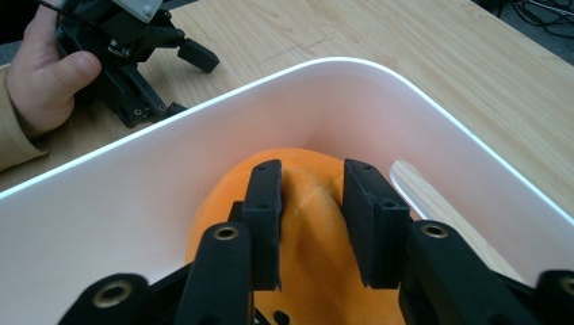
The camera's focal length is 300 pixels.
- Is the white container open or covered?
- The white container is open at the top.
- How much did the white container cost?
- The photo can't tell that.
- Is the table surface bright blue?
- No, it's light wood-coloured.
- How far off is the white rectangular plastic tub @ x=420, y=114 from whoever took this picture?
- about 12.3 centimetres
